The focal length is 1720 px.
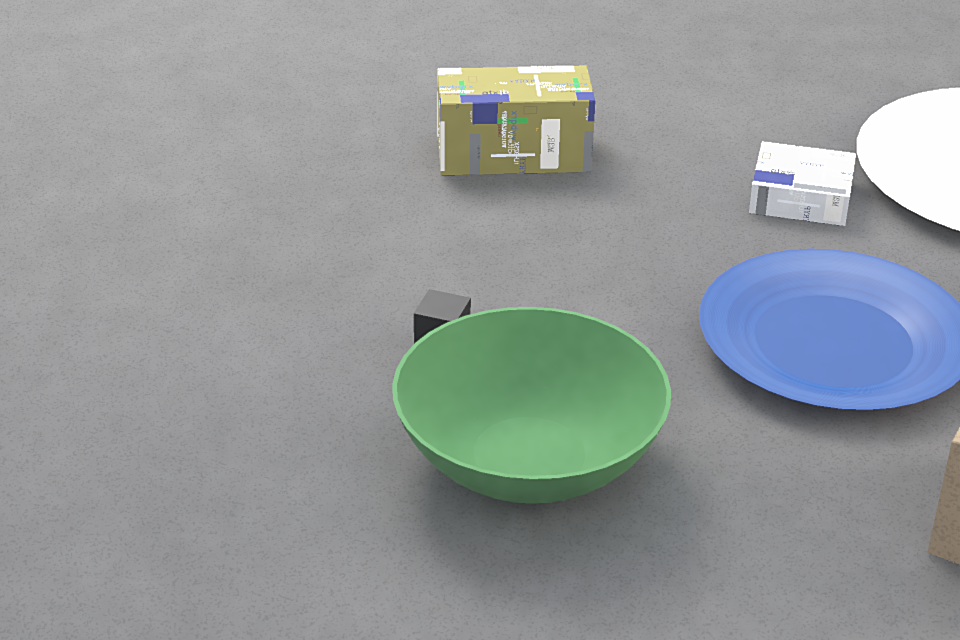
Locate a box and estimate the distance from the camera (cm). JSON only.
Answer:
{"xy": [802, 183], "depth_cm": 140.6}

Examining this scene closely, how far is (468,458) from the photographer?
1.158 m

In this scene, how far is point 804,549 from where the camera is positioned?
109.6 cm

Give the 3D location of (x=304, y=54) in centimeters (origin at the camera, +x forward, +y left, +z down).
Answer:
(165.0, 16.9, -25.5)

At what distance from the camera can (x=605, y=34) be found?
169.0cm

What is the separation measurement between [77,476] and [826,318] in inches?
22.09

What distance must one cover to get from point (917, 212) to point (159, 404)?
628 millimetres

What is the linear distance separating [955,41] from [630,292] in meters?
0.559

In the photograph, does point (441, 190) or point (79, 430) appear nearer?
point (79, 430)

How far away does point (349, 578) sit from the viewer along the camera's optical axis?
3.514 feet

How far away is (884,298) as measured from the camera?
131.1 centimetres

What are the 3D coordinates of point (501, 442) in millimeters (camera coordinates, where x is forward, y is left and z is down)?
(1174, -15, 84)

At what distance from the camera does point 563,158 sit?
146.5 cm

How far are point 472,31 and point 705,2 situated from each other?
0.248m

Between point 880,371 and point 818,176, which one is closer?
point 880,371

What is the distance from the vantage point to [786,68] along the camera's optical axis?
1635 mm

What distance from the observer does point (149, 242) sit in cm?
138.0

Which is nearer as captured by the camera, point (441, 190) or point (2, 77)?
point (441, 190)
